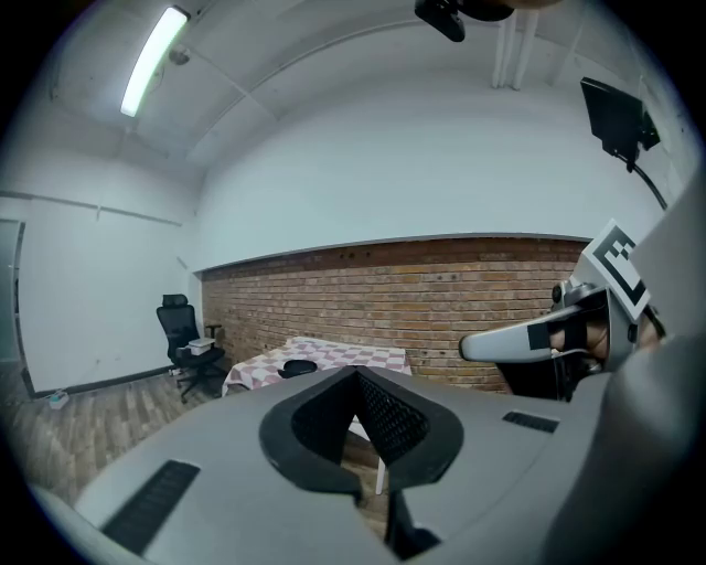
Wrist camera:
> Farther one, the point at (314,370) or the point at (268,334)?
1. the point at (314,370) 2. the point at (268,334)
2. the point at (268,334)
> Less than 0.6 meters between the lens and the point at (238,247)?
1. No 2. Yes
1. No
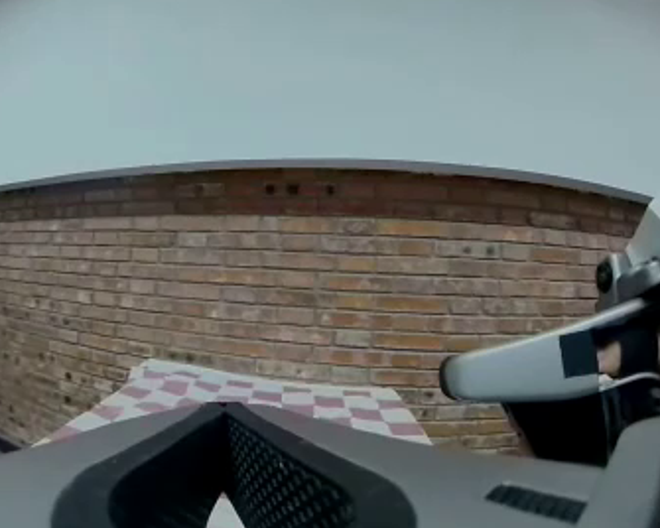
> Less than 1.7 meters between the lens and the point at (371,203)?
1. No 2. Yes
2. Yes
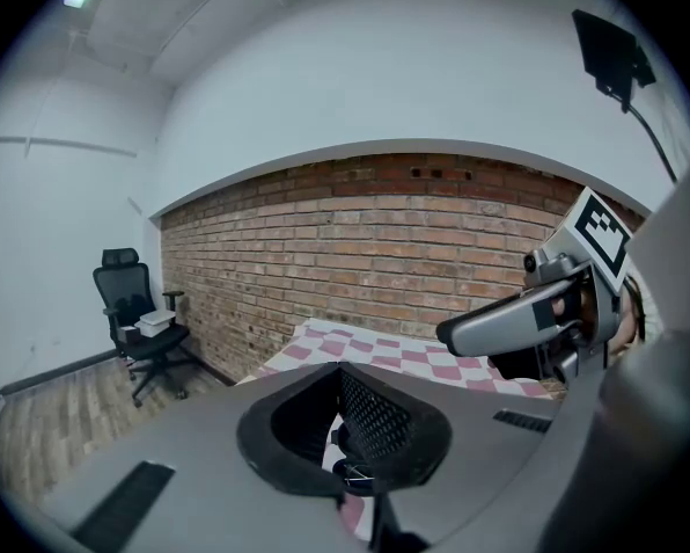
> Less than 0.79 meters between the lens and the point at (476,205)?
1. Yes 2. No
1. Yes
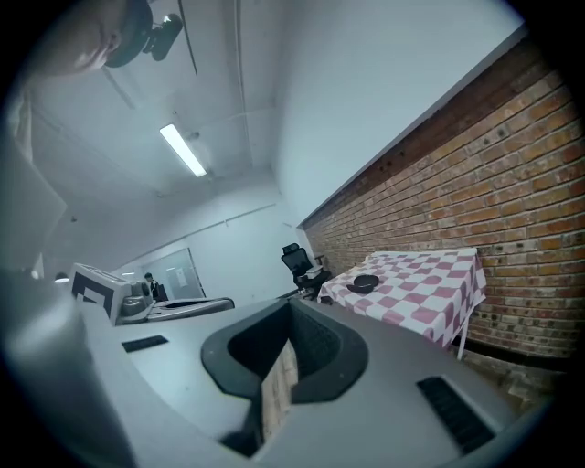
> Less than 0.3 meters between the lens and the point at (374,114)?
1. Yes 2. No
2. No
